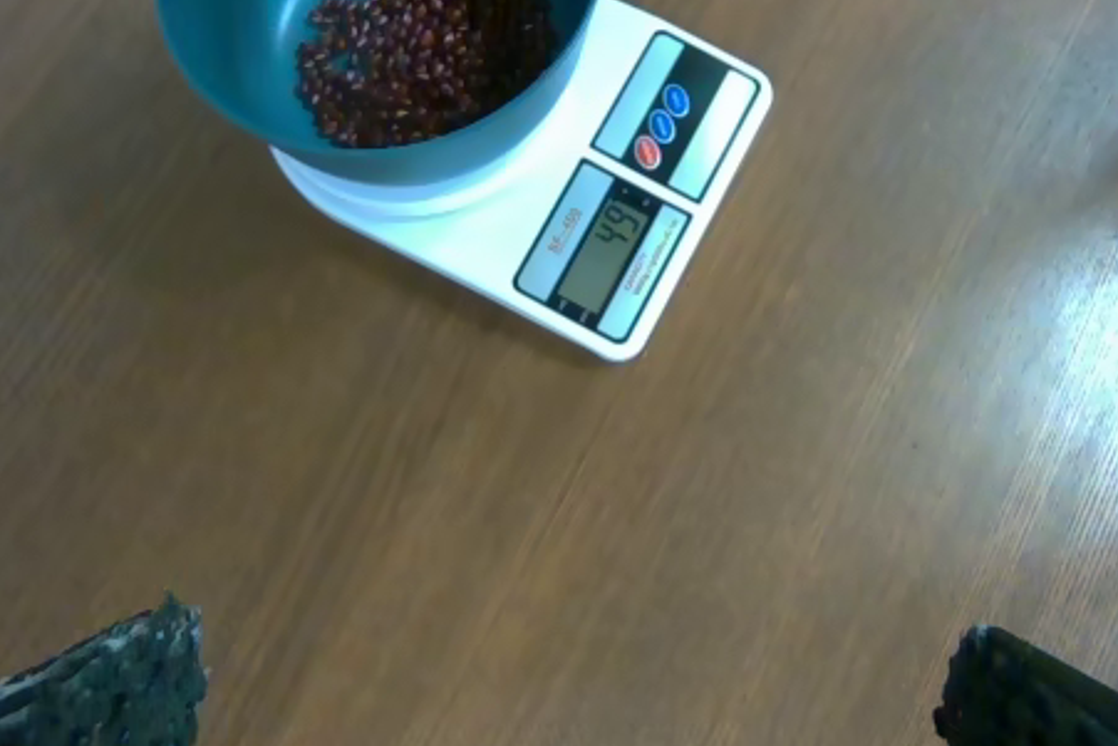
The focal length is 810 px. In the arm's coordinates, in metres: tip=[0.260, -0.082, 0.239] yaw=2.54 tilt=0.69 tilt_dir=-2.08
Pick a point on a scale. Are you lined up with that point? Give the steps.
Scale: at (648, 167)
Going straight down, the gripper lands at: (630, 594)
Offset right in the image ≈ 0.010 m
Offset up in the image ≈ 0.185 m
Image right, in the arm's axes = (cos(yaw), sin(yaw)) = (cos(2.54), sin(2.54)) = (-0.824, 0.566)
Image up, in the arm's axes = (-sin(yaw), cos(yaw)) = (-0.566, -0.824)
Move = offset right × image right + offset up × image up = 0.010 × (-0.824, 0.566) + 0.185 × (-0.566, -0.824) = (-0.113, -0.147) m
Target = tip + move = (0.260, -0.082) + (-0.113, -0.147) = (0.147, -0.229) m
Length of the move = √((-0.113)² + (-0.147)²) = 0.185 m
Lined up (within 0.02 m)? 0.185 ≥ 0.02, so no
